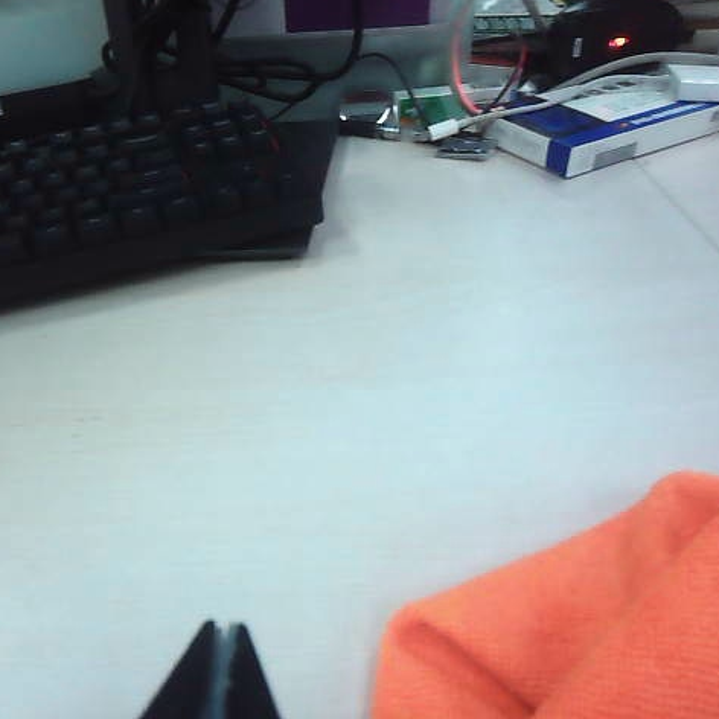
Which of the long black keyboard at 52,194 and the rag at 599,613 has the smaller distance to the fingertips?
The rag.
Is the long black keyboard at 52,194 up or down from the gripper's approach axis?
Down.
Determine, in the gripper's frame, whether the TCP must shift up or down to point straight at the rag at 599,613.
Down.
